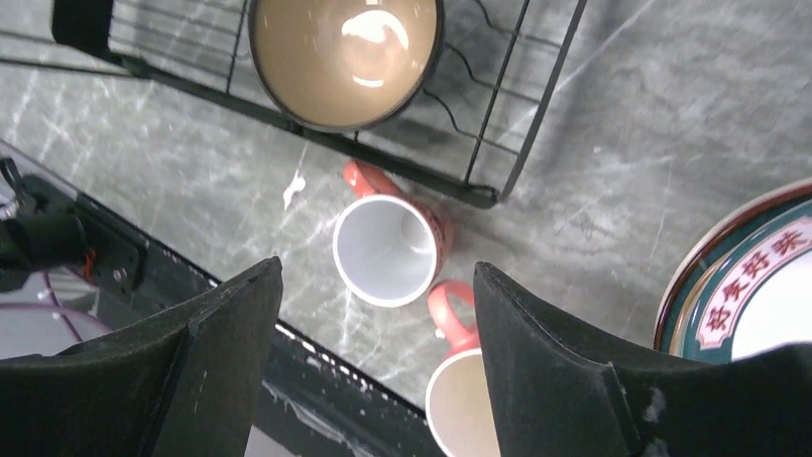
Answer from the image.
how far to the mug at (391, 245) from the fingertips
About 201 mm

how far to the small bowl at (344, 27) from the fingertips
About 194 mm

